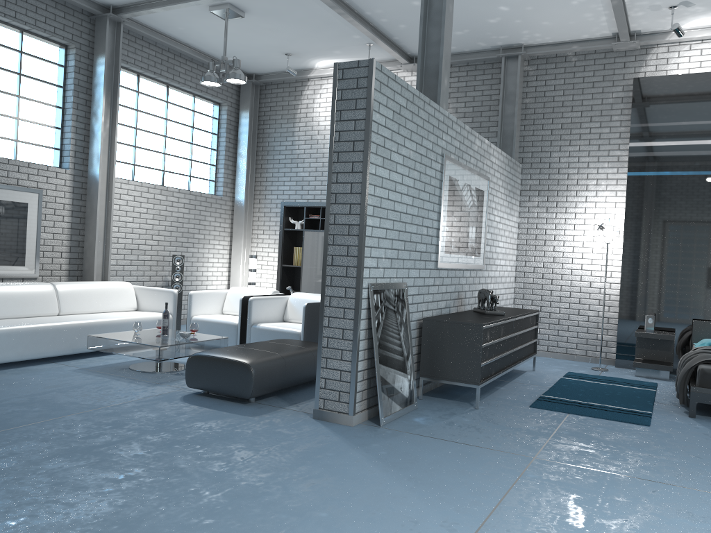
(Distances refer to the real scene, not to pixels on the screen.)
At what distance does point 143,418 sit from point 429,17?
4.14 m

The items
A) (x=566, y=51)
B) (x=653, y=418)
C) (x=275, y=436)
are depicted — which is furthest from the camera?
(x=566, y=51)

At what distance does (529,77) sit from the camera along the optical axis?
8.12m

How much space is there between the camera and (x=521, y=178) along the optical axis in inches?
321

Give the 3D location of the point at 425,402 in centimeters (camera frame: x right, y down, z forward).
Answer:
(57, 111, 502)

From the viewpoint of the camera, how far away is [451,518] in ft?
9.12

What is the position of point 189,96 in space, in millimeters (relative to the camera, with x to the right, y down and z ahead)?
(-2513, -2587, 9344)

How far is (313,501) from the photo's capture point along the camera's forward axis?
2.88 m

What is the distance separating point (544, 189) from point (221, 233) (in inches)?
197

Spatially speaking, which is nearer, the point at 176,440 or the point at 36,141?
the point at 176,440

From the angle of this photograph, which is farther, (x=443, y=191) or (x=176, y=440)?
(x=443, y=191)

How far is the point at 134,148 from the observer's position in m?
8.45

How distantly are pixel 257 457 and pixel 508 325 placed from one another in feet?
10.0

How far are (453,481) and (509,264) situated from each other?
195 inches

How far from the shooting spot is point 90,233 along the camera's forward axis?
7440 mm

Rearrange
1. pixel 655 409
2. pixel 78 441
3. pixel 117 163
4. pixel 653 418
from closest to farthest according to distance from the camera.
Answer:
pixel 78 441, pixel 653 418, pixel 655 409, pixel 117 163

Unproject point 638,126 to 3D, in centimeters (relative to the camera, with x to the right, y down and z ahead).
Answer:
(339, -167, 737)

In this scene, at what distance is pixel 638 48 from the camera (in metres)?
7.46

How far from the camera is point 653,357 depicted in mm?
7117

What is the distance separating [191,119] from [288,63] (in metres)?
1.70

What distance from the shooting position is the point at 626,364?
291 inches

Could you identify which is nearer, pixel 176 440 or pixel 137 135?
pixel 176 440

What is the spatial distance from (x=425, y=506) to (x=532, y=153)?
6.16 metres
